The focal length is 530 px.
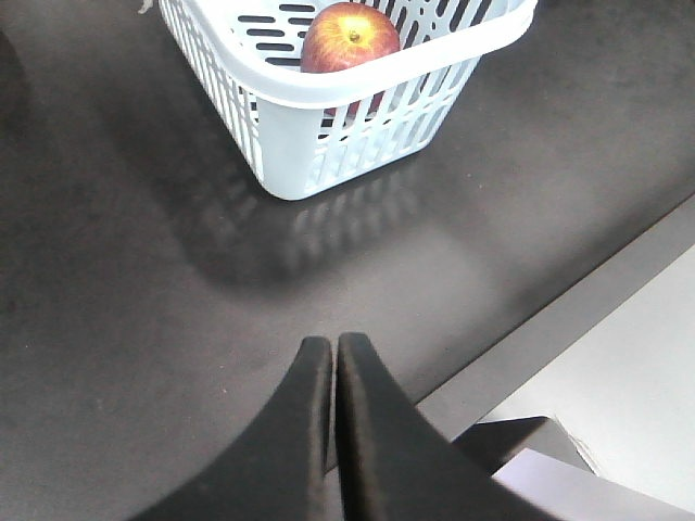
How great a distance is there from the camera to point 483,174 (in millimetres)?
431

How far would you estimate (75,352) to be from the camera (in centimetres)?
32.7

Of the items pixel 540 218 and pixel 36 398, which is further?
pixel 540 218

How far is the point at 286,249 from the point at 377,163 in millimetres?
93

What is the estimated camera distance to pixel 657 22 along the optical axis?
551 mm

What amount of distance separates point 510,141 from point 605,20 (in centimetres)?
20.5

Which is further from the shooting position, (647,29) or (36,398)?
(647,29)

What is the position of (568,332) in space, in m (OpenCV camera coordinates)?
(0.133, 0.056, 0.318)

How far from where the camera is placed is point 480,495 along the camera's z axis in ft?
0.21

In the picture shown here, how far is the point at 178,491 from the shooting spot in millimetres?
63

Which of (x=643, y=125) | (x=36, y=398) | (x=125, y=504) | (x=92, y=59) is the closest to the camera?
(x=125, y=504)

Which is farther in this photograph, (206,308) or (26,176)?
(26,176)

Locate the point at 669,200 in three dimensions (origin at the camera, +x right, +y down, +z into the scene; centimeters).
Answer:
(26.2, -3.0, 43.7)

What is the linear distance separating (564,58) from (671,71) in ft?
0.35

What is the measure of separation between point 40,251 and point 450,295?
276mm

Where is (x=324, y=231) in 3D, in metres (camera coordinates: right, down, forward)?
(-0.012, -0.004, 0.389)

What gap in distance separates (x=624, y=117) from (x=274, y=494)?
0.51 m

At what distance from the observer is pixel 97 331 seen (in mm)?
334

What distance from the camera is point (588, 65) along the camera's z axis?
0.51 metres

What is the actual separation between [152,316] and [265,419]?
28.4 cm

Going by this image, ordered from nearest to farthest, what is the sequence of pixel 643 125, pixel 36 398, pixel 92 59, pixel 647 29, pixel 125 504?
pixel 125 504 → pixel 36 398 → pixel 92 59 → pixel 643 125 → pixel 647 29

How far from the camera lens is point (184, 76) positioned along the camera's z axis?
44.2 centimetres

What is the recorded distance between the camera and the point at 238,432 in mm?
315
